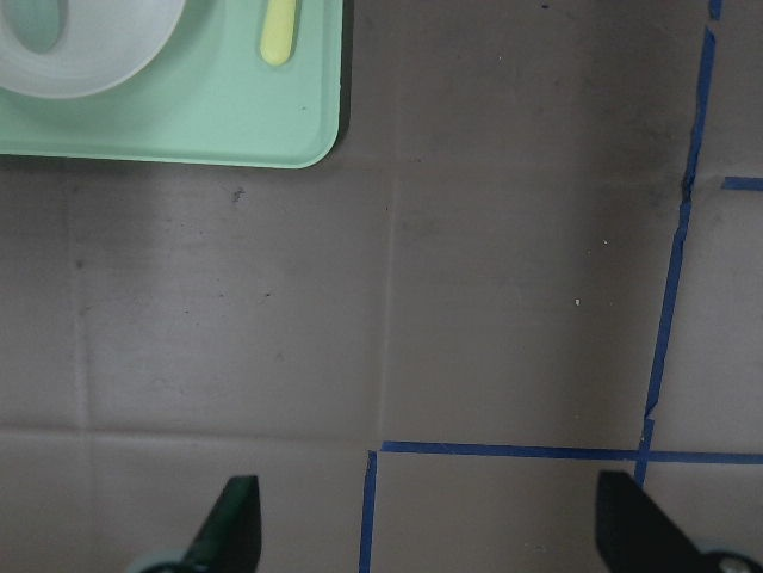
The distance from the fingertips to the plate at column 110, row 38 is 40 centimeters.
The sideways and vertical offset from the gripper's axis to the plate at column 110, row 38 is 21 centimeters left and 21 centimeters up.
